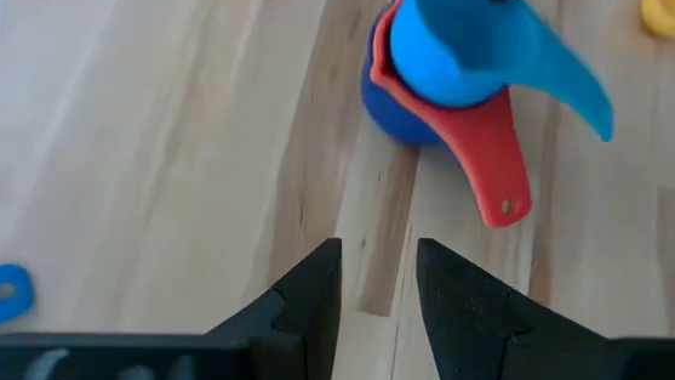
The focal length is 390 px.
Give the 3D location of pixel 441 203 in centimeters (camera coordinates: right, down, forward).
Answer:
(6.9, 0.9, 25.9)

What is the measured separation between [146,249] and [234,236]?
5.1 cm

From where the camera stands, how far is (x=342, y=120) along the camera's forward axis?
0.264 m

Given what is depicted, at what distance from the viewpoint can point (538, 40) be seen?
189 mm

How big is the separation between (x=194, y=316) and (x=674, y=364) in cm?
23.0

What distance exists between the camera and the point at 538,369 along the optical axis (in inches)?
2.01

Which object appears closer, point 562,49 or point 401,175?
point 562,49

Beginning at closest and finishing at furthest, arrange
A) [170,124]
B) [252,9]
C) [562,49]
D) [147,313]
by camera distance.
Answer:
[562,49] < [147,313] < [170,124] < [252,9]

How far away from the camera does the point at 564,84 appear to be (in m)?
0.190

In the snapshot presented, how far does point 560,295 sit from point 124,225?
0.278 metres

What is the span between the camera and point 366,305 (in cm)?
23.9

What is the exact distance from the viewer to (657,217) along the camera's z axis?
0.901 ft

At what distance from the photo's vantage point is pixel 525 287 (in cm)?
25.3

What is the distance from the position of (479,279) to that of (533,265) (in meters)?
0.207

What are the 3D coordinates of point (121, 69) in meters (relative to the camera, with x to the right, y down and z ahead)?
(-0.138, -0.077, 0.254)

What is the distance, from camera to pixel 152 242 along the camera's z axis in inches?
9.18

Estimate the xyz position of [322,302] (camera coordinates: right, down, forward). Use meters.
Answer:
(-0.003, 0.020, 0.070)

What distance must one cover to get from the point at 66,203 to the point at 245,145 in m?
0.108

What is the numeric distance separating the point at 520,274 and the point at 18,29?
0.358 metres

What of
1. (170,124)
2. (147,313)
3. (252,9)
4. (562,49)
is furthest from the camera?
(252,9)

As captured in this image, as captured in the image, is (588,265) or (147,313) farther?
(588,265)

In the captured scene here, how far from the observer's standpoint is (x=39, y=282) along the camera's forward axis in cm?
22.2

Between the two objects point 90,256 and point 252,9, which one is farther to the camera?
point 252,9
